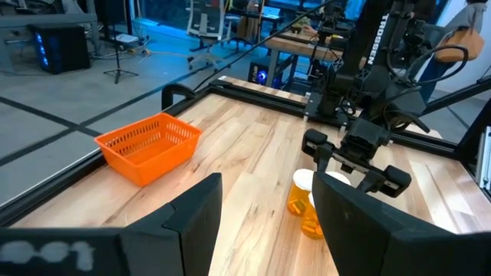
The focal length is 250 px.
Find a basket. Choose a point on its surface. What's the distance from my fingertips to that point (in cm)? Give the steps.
Where the fingertips would meet: at (270, 184), depth ≈ 11.0 cm
Basket: at (146, 148), depth ≈ 48.8 cm
Forward = object depth - fingertip depth = 48.8 - 11.0 = 37.8 cm
Right of the fingertips ≈ -20.9 cm
Down from the fingertips ≈ -0.4 cm
Total distance = √(forward² + right² + down²) = √(37.8² + (-20.9)² + (-0.4)²) = 43.2 cm
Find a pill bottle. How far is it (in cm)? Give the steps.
Location: (297, 202)
Edge pixels: (294, 215), (305, 168)
Apparent size = √((305 - 294)² + (215 - 168)²) = 48 px
Real size ≈ 7.7 cm
Distance from the camera = focal length · real size / apparent size = 250 · 7.7 / 48 = 40.1 cm
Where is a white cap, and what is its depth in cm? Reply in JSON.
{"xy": [302, 175], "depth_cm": 38.7}
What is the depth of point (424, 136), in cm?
69.5
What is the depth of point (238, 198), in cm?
41.4
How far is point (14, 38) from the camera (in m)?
2.570
